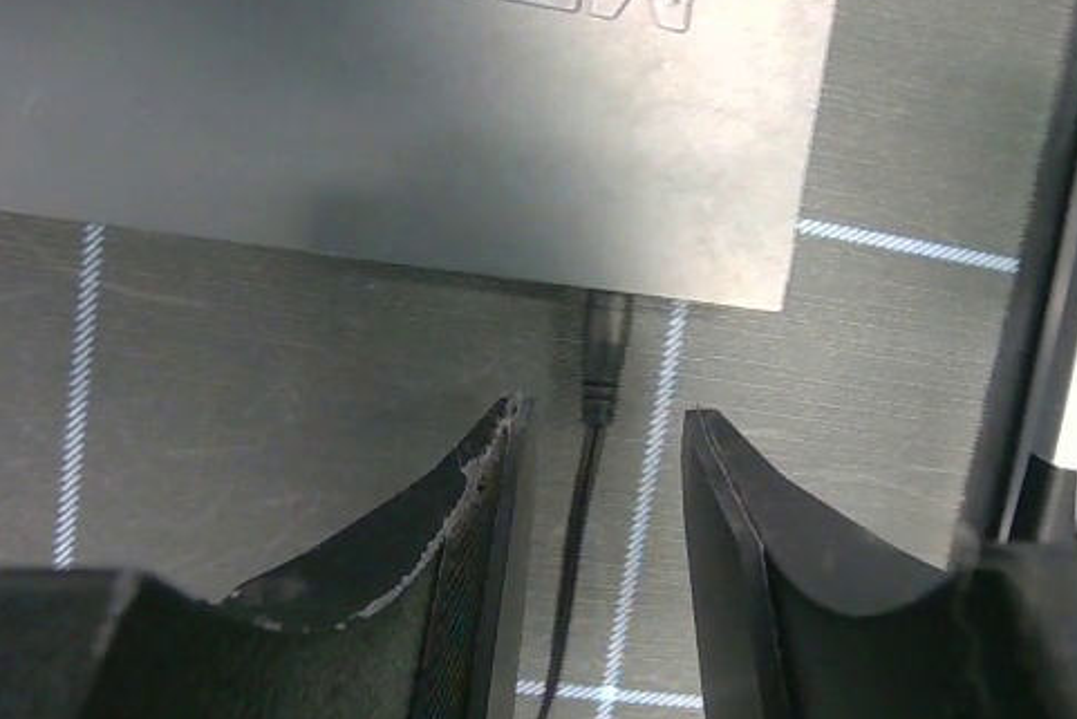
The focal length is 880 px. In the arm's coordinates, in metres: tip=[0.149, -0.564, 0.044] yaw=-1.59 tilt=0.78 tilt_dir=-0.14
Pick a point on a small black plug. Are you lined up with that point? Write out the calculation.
Small black plug: pixel (605, 352)
Going straight down, the gripper lands at: (593, 396)
Error right in the picture: about 0.002 m
Error up in the picture: about 0.008 m
Picture right, in the arm's axes = (cos(yaw), sin(yaw)) = (cos(-1.59), sin(-1.59)) = (-0.019, -1.000)
Picture up, in the arm's axes = (-sin(yaw), cos(yaw)) = (1.000, -0.019)
Move = error right * picture right + error up * picture up = 0.002 * (-0.019, -1.000) + 0.008 * (1.000, -0.019) = (0.008, -0.002) m
New position = tip + move = (0.149, -0.564) + (0.008, -0.002) = (0.157, -0.566) m
Distance to move = sqrt(0.008^2 + (-0.002)^2) = 0.008 m
Lined up (within 0.02 m)? 0.008 < 0.02, so yes
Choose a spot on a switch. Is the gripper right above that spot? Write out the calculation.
Switch: pixel (357, 21)
Going straight down, the gripper lands at: (593, 396)
Error right in the picture: about -0.039 m
Error up in the picture: about 0.064 m
Picture right, in the arm's axes = (cos(yaw), sin(yaw)) = (cos(-1.59), sin(-1.59)) = (-0.019, -1.000)
Picture up, in the arm's axes = (-sin(yaw), cos(yaw)) = (1.000, -0.019)
Move = error right * picture right + error up * picture up = -0.039 * (-0.019, -1.000) + 0.064 * (1.000, -0.019) = (0.065, 0.038) m
New position = tip + move = (0.149, -0.564) + (0.065, 0.038) = (0.214, -0.526) m
Distance to move = sqrt(0.065^2 + 0.038^2) = 0.075 m
Lined up (within 0.02 m)? 0.075 >= 0.02, so no
